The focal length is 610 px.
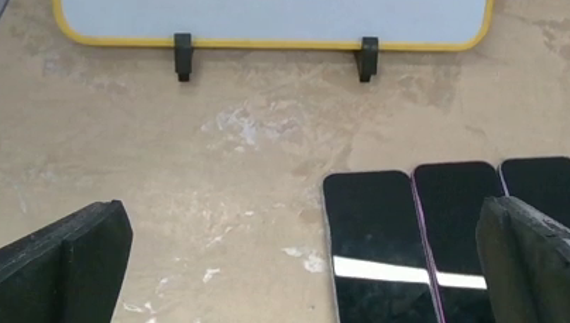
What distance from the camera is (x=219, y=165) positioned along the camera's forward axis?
468mm

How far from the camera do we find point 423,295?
1.395 feet

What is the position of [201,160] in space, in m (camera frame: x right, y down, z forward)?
(-0.062, -0.002, 0.469)

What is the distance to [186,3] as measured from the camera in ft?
1.535

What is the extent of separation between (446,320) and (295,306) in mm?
104

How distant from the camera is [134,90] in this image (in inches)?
19.35

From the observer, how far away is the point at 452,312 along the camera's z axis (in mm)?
421

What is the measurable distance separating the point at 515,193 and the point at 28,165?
0.367 metres

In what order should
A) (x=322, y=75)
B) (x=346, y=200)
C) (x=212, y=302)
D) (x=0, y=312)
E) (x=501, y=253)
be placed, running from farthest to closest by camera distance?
(x=322, y=75) > (x=346, y=200) > (x=212, y=302) > (x=501, y=253) > (x=0, y=312)

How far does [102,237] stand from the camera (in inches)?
5.37

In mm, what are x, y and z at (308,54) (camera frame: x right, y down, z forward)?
(21, -92, 516)

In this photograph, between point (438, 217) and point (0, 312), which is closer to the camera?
point (0, 312)

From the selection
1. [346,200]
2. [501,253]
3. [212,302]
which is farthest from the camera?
[346,200]

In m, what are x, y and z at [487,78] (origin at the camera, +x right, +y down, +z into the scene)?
(0.179, -0.073, 0.518)

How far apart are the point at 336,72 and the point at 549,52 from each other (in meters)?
0.202

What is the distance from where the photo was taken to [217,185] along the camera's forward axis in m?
0.461

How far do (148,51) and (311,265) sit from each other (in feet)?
0.729

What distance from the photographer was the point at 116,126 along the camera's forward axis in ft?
1.566

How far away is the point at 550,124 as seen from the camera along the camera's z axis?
50.0cm

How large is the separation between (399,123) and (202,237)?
0.181 meters

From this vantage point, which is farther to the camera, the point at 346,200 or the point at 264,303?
the point at 346,200

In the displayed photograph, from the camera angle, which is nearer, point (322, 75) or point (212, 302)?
point (212, 302)

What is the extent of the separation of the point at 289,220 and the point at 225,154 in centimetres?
7.2
